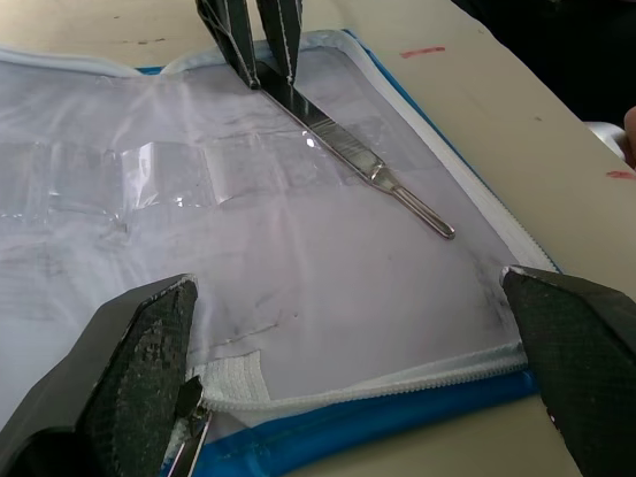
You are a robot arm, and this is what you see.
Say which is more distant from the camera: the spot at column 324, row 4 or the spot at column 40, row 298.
the spot at column 324, row 4
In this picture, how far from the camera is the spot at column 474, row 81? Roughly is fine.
168 mm
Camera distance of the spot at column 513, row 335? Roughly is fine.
97 mm
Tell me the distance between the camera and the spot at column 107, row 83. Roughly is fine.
166 mm
